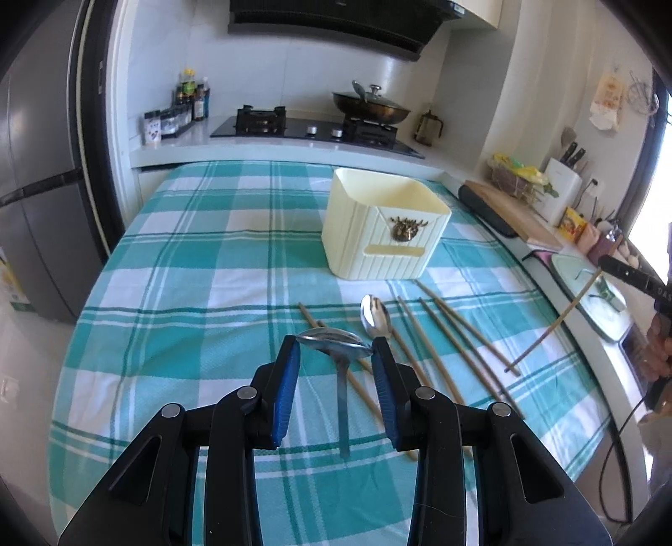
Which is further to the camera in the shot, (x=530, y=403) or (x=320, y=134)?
(x=320, y=134)

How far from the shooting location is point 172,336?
10.06 inches

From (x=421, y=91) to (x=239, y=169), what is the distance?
3.597 ft

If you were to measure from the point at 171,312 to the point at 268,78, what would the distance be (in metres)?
1.156

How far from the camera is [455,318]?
365 mm

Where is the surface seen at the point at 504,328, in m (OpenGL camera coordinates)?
(0.290, -0.086, -0.366)

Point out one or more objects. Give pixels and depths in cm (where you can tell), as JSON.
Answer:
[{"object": "fridge", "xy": [38, 189]}, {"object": "teal checked cloth", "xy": [210, 261], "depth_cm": 35.7}, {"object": "cream utensil holder", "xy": [382, 227], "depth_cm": 32.5}, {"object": "metal spoon", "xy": [342, 378]}]

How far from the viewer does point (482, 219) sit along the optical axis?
645 mm

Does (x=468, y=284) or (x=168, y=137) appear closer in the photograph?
(x=468, y=284)

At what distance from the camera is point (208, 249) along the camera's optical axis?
373 mm

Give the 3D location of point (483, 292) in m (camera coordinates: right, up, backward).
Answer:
(0.278, -0.028, -0.425)

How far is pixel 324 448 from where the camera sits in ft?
0.676

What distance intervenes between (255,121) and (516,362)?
1003mm

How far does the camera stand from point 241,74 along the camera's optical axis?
862mm

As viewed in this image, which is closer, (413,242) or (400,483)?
(400,483)

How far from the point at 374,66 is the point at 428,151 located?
1.712ft

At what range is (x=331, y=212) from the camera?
388 millimetres

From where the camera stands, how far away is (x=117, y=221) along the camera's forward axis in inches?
23.26
